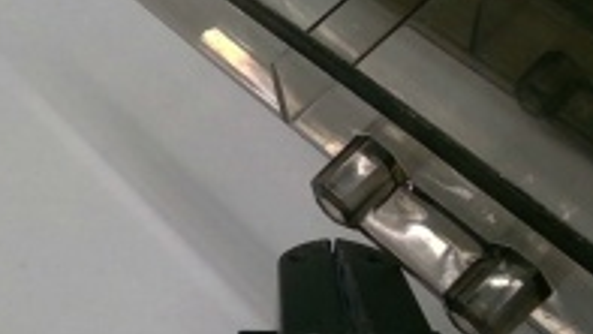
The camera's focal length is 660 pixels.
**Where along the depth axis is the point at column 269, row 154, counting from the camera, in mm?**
About 162mm from the camera.

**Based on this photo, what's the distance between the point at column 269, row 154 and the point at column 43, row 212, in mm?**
60mm or so.

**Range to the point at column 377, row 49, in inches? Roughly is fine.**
Looks like 7in.

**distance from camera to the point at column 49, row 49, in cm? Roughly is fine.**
19cm from the camera.

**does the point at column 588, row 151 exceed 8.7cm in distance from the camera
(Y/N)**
Y

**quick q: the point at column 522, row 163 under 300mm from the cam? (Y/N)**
Y

